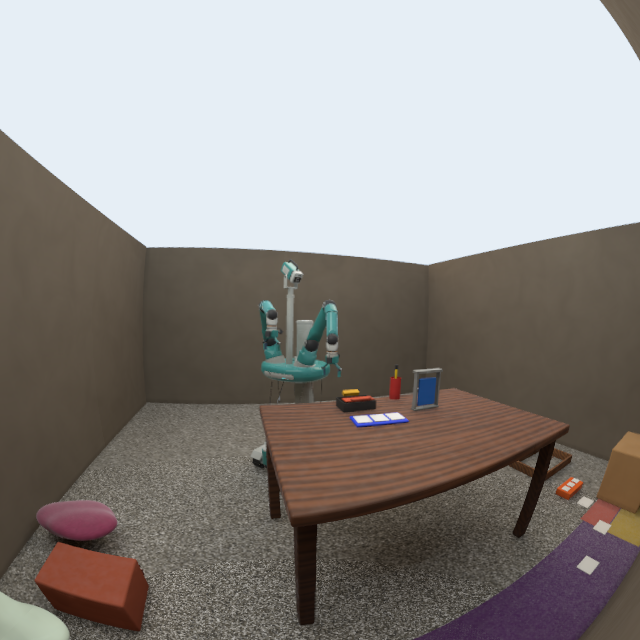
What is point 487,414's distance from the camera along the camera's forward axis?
4.524ft

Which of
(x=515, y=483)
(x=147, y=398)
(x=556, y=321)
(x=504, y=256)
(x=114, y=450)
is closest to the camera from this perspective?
(x=515, y=483)

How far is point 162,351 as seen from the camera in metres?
3.59

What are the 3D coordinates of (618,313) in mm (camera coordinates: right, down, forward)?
(2710, -59, 1627)

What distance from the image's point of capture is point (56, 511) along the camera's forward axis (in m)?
0.85

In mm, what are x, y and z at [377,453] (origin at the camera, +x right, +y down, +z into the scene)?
(224, 521, 1034)

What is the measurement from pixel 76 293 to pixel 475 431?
9.277 ft

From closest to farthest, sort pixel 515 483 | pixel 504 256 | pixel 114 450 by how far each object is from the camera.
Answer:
pixel 515 483 < pixel 114 450 < pixel 504 256

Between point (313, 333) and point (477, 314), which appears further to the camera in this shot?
point (477, 314)

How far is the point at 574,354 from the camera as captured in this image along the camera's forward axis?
2.11m

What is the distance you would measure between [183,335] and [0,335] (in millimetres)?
2828

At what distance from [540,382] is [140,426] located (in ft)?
14.79

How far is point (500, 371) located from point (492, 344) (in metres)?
0.37

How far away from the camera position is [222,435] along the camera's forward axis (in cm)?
279.0

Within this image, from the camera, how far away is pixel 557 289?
7.659ft

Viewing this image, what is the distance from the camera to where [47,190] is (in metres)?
1.14

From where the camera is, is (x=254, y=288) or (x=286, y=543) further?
(x=254, y=288)

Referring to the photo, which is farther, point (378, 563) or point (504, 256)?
point (504, 256)

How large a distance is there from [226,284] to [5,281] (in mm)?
2981

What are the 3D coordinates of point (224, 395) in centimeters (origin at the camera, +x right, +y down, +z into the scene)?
(-134.7, 106.5, 384.4)

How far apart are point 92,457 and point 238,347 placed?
2.43 meters

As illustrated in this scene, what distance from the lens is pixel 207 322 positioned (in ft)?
12.35

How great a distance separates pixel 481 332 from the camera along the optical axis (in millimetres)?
3488
